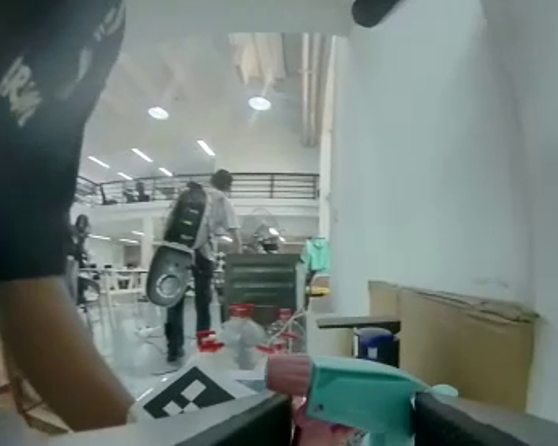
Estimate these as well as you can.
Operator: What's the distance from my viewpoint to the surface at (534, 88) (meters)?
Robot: The camera is 0.118 meters from the surface at (534, 88).
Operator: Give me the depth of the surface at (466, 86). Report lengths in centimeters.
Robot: It's about 23.1 centimeters away.
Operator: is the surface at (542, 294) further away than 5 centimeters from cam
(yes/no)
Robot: Yes.
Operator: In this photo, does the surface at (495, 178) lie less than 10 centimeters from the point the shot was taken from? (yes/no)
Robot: No.
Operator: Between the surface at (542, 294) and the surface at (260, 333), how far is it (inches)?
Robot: Best guess: 53.9 inches.
